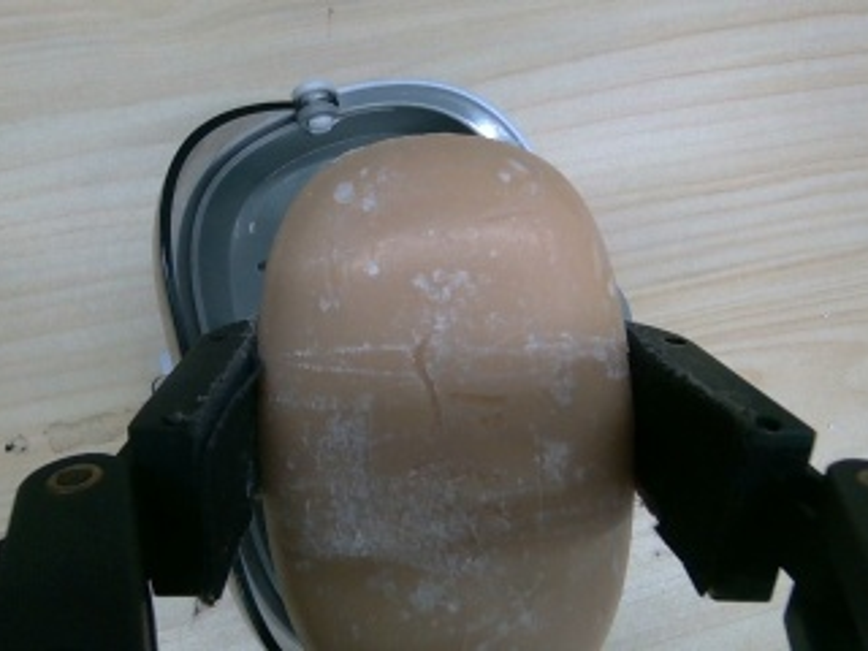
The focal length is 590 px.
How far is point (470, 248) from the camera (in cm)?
8.1
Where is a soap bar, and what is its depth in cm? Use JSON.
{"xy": [446, 402], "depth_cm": 7.8}
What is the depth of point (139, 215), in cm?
16.8
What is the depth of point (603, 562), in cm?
8.3
